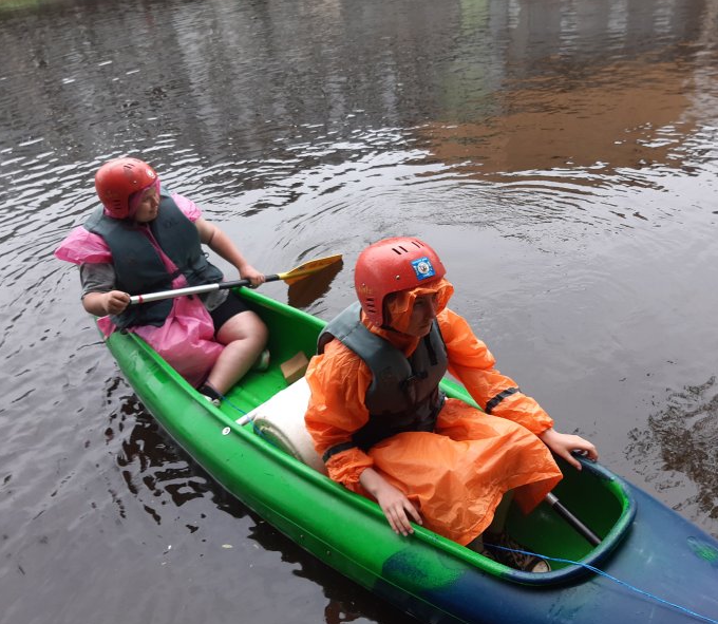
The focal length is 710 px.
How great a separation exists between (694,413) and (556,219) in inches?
119

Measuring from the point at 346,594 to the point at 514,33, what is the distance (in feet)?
48.1

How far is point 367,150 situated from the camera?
9.50m

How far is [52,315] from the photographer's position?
6.35 meters

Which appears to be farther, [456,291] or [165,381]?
[456,291]

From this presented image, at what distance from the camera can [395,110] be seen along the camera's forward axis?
36.4ft

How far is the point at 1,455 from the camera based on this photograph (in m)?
4.81

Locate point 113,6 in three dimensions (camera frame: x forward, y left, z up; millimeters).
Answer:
(25244, 8683, 10794)

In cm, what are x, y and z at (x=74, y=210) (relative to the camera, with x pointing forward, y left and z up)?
(847, 338, 120)

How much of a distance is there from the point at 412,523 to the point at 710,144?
7151mm

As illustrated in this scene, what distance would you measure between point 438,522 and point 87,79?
1467 cm

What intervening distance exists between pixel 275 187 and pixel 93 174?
2.75 m

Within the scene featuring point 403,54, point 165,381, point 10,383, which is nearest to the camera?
point 165,381

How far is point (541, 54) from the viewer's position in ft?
44.2

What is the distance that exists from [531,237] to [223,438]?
153 inches

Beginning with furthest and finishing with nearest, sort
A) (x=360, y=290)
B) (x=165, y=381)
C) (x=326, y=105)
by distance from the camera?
(x=326, y=105)
(x=165, y=381)
(x=360, y=290)

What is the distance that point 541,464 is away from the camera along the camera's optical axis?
3019mm

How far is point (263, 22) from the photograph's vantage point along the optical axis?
66.7 ft

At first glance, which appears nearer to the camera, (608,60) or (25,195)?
(25,195)

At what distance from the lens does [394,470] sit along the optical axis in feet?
9.98

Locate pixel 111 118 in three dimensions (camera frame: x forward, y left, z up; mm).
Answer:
(12116, 4203, 3280)

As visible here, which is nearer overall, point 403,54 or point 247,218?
point 247,218

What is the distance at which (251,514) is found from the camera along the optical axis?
4.09 m
